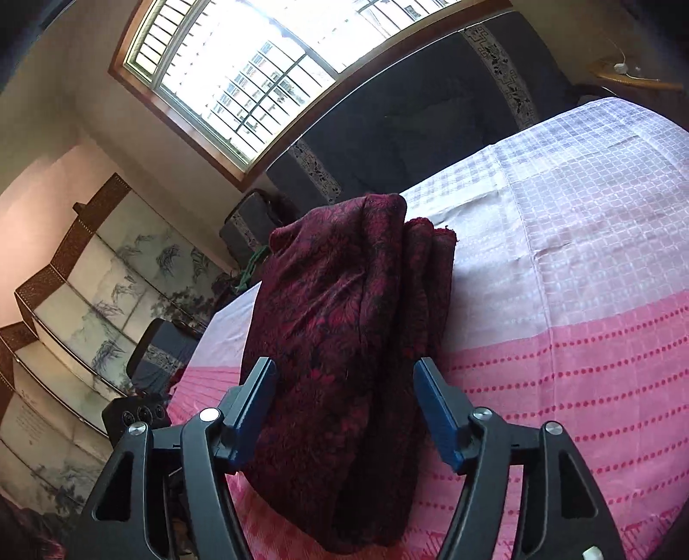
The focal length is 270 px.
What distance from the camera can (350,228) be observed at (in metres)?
0.20

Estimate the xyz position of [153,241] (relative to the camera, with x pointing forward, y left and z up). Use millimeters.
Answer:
(1713, 1539, 405)

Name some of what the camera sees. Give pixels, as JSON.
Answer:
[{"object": "bedspread", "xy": [581, 302]}]

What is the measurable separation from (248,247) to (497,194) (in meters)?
1.71

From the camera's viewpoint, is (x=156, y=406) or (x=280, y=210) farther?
(x=280, y=210)

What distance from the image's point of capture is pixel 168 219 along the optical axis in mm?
1792

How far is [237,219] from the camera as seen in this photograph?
164.0 cm

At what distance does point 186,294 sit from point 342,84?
187.7cm

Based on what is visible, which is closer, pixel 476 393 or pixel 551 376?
pixel 551 376

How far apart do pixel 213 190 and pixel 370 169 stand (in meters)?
1.22

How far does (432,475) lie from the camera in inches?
5.14

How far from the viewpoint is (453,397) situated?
8.1 cm

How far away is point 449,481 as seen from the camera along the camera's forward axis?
0.12 m

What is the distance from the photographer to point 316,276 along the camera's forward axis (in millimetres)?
205

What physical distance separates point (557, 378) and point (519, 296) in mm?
73

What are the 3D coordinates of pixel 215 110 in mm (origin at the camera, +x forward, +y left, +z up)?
(1395, 913, 1290)

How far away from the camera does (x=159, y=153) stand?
4.796ft

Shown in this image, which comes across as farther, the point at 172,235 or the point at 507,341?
the point at 172,235
